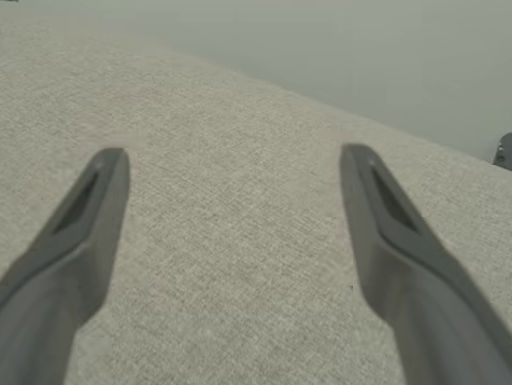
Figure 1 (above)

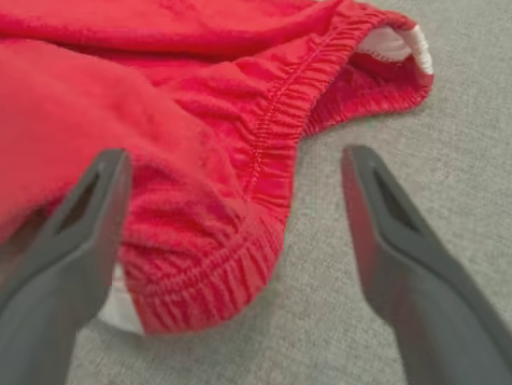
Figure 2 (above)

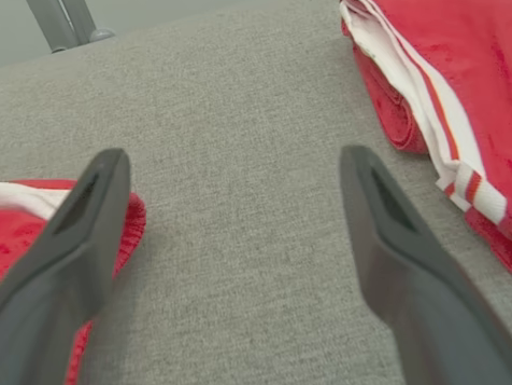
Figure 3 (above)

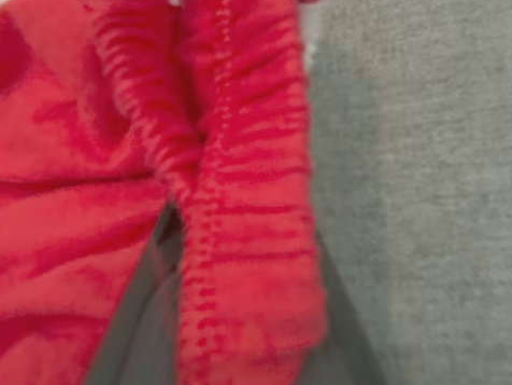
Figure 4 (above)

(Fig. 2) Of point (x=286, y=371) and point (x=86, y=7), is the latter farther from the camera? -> Yes.
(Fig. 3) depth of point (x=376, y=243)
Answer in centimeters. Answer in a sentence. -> The distance from the camera to point (x=376, y=243) is 8.9 cm.
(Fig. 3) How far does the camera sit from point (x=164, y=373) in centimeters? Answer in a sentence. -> The camera's distance to point (x=164, y=373) comes out to 19.9 cm.
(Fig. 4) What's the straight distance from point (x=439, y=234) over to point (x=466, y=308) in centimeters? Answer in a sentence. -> The distance separating point (x=439, y=234) and point (x=466, y=308) is roughly 1.2 cm.
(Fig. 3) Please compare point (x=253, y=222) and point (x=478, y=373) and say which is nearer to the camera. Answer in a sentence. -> Between point (x=253, y=222) and point (x=478, y=373), the one closer to the camera is point (x=478, y=373).
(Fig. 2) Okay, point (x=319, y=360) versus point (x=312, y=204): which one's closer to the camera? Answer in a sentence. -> Of point (x=319, y=360) and point (x=312, y=204), the camera is closer to point (x=319, y=360).
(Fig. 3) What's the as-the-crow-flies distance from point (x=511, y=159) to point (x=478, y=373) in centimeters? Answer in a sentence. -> The distance of point (x=511, y=159) from point (x=478, y=373) is about 16.3 cm.
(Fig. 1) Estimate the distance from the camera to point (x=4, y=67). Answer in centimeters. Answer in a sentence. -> The estimated depth of point (x=4, y=67) from the camera is 36.5 cm.
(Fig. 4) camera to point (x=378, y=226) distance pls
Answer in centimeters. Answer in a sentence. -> Point (x=378, y=226) has a depth from the camera of 9.9 cm.
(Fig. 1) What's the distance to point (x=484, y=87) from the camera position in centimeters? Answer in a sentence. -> The z-distance from the camera to point (x=484, y=87) is 54.7 cm.
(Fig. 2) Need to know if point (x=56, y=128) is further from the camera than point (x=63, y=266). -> Yes.
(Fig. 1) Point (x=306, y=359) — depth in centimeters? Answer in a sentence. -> Point (x=306, y=359) lies at roughly 19.7 cm from the camera.
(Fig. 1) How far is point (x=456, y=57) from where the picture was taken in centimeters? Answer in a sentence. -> From where the picture was taken, point (x=456, y=57) is about 54.4 cm away.
